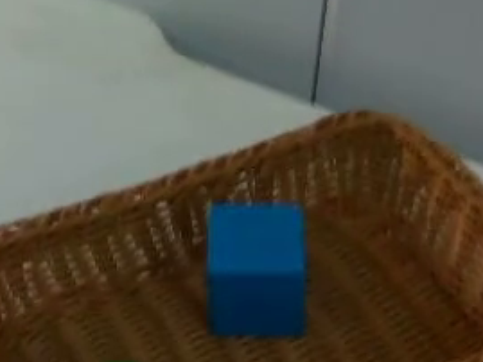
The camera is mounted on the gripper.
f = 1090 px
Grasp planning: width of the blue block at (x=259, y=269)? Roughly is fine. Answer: ~2in
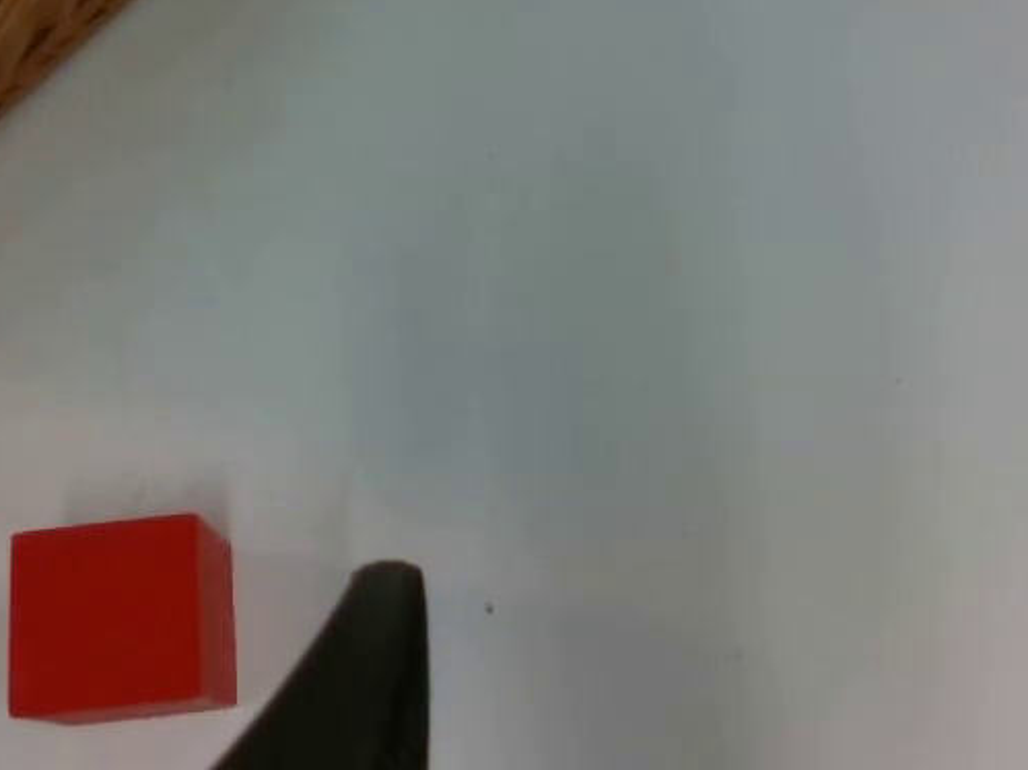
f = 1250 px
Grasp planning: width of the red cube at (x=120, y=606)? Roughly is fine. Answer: ~2in
